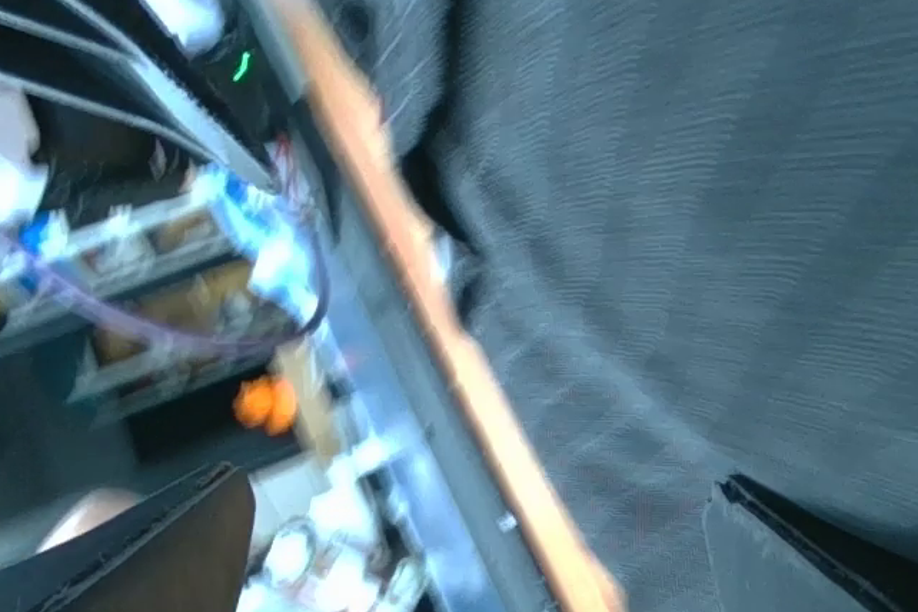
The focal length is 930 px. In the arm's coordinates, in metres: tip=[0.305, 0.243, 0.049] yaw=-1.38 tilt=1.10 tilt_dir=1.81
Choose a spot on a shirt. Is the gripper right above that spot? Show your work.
Shirt: at (915, 188)
Spot straight below the gripper: (695, 388)
Error right in the image ≈ 0.024 m
Error up in the image ≈ 0.065 m
Image right, in the arm's axes = (cos(yaw), sin(yaw)) = (cos(-1.38), sin(-1.38)) = (0.190, -0.982)
Image up, in the arm's axes = (-sin(yaw), cos(yaw)) = (0.982, 0.190)
Move = error right · image right + error up · image up = 0.024 · (0.190, -0.982) + 0.065 · (0.982, 0.190) = (0.068, -0.011) m
New position = tip + move = (0.305, 0.243) + (0.068, -0.011) = (0.373, 0.232) m
Length of the move = √(0.068² + (-0.011)²) = 0.069 m
Lined up (within 0.02 m)? 0.069 ≥ 0.02, so no
